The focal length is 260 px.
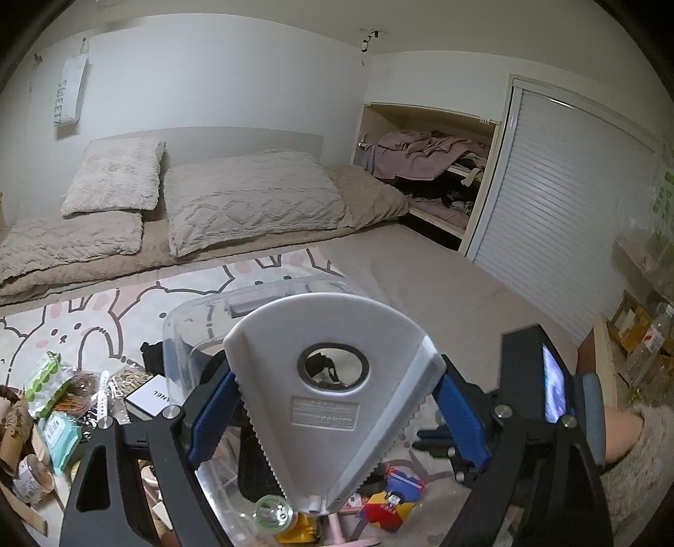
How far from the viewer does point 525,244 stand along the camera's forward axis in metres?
0.775

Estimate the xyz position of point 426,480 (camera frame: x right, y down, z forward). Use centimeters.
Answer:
(14.2, 29.5, 30.0)

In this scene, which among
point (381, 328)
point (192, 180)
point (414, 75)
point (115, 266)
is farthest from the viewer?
point (414, 75)

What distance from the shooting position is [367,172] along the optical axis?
4.345ft

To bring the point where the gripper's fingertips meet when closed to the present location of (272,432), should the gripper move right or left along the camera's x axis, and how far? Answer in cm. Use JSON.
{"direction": "left", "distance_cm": 2.9}

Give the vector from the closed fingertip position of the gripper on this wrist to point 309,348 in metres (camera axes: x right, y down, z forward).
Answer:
(-0.010, -0.011, -0.029)

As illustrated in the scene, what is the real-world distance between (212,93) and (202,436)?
4.010ft

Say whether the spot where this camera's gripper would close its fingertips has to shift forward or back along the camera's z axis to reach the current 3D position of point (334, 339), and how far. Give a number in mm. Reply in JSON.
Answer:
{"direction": "back", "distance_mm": 28}

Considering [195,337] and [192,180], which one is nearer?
[195,337]

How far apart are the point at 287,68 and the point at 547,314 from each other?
1.544 metres

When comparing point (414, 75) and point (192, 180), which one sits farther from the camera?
point (414, 75)

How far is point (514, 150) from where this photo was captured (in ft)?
2.306

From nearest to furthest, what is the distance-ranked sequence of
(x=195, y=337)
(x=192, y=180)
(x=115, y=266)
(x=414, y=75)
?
(x=195, y=337)
(x=115, y=266)
(x=192, y=180)
(x=414, y=75)

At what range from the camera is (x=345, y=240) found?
0.974 m

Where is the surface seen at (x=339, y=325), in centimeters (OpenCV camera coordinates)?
(0.2, 1.5, 10.1)

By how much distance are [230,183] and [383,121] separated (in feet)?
3.441

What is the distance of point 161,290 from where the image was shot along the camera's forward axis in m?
0.571

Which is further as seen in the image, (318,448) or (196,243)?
(196,243)

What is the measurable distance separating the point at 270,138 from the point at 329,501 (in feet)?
4.241

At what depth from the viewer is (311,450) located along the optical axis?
111 mm

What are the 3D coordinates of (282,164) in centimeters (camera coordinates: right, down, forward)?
(-21.3, -50.7, 95.3)

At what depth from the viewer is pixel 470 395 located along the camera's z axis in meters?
0.078

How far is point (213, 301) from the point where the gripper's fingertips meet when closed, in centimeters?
22.9

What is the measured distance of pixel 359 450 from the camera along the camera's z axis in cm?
11.0

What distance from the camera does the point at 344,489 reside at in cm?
11.5

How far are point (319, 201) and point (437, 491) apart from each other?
0.943 meters

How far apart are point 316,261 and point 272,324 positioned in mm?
705
